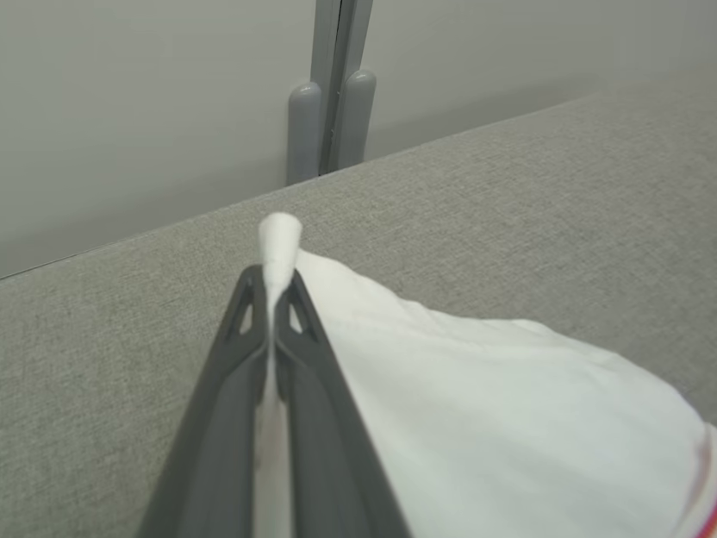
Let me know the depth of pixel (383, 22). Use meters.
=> Estimated at 0.420 m.
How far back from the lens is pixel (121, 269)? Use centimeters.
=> Somewhere near 15.8 cm.
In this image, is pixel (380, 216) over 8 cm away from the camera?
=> yes
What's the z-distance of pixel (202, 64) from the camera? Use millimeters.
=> The depth is 362 mm.
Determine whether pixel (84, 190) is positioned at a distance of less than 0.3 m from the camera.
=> no
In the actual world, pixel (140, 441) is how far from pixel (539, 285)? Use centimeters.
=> Somewhere around 14.9 cm.
